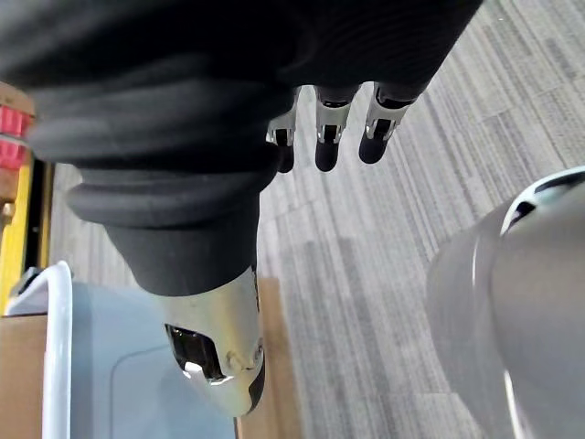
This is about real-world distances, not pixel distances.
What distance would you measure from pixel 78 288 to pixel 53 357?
111 mm

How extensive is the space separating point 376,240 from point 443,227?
129mm

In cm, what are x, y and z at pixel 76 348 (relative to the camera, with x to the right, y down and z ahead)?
(-28.2, 16.2, 37.0)

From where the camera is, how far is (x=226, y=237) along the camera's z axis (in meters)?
0.065

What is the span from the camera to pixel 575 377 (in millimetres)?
165

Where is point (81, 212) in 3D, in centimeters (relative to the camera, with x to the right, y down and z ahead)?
(-4.2, -0.3, 5.7)

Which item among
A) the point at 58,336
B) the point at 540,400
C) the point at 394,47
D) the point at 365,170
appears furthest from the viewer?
the point at 365,170

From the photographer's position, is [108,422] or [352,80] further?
[108,422]

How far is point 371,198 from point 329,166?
45.5cm

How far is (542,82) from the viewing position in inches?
18.72

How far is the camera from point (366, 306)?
587mm

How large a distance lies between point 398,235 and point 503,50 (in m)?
0.393

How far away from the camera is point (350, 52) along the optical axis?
0.063m

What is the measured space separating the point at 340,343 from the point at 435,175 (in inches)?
15.81

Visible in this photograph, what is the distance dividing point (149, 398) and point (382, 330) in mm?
432

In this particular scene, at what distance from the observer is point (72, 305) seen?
0.385 meters

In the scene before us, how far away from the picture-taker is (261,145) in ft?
0.199

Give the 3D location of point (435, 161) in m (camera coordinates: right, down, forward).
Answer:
(0.297, -0.133, 0.554)

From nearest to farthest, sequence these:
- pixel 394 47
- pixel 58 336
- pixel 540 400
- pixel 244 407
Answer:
pixel 394 47, pixel 244 407, pixel 540 400, pixel 58 336

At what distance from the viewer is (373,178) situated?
62.1 cm

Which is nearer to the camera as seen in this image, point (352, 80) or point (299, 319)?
point (352, 80)

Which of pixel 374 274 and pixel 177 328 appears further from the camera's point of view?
pixel 374 274

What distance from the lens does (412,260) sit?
550mm
